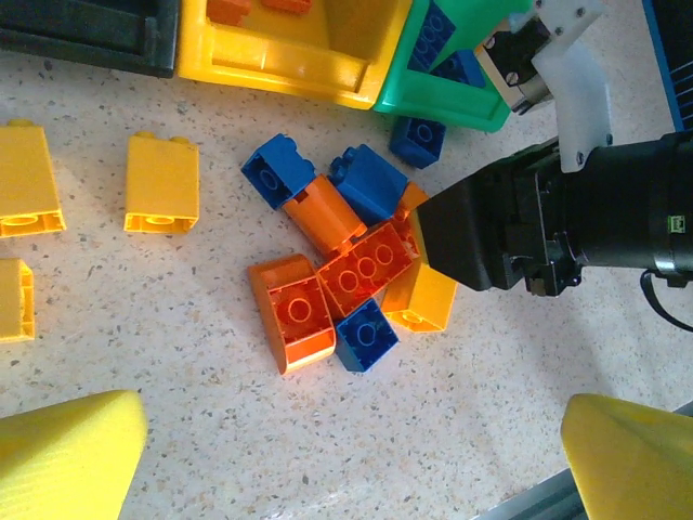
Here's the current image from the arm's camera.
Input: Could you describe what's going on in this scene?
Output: A pile of blue, orange and yellow toy building blocks sits on a pale speckled surface, with a few more yellow blocks off to the left. Colored bins line the top, some with blocks inside. A black robotic device reaches in from the right, and two yellow gripper fingertips show at the bottom corners.
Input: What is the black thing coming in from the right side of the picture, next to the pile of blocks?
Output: It is a black robotic arm or gripper reaching toward the blocks.
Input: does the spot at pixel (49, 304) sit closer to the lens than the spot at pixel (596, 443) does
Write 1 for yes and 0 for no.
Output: 0
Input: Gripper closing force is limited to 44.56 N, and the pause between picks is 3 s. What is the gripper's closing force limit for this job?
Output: 44.56 N
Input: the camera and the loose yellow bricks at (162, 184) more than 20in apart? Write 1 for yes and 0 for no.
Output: 0
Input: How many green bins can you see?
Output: Just one.
